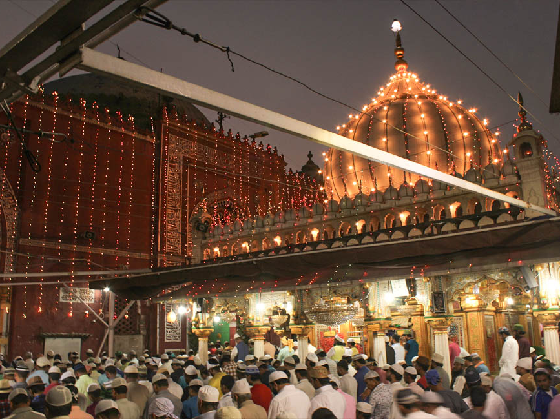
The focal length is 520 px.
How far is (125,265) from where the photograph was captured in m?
17.3

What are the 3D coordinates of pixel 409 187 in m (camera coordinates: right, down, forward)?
(2.53, -0.42, 10.10)

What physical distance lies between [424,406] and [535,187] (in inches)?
236

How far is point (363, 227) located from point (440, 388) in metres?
5.04

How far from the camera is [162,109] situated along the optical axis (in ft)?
62.1

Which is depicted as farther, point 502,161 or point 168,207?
point 168,207

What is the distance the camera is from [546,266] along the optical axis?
8.19 meters

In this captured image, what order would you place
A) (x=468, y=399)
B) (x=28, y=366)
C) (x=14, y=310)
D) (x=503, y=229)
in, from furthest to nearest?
1. (x=14, y=310)
2. (x=28, y=366)
3. (x=503, y=229)
4. (x=468, y=399)

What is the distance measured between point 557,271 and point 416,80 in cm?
772

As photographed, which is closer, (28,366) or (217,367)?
(217,367)

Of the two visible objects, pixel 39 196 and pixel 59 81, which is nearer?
pixel 39 196

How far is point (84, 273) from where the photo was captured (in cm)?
1248

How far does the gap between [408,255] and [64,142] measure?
1259 cm

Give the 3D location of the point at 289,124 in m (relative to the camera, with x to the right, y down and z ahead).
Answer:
(0.08, -0.71, 4.26)

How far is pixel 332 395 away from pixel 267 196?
17037mm

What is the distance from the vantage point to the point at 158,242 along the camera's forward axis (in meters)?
18.1

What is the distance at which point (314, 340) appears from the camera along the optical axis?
1483 cm

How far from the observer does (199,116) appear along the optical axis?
23302 millimetres

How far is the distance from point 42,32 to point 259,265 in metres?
6.58

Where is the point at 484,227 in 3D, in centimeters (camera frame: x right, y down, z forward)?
(314, 28, 791)

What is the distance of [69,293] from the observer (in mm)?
15928

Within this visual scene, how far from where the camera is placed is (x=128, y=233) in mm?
17623

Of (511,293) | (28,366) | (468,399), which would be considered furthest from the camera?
(511,293)
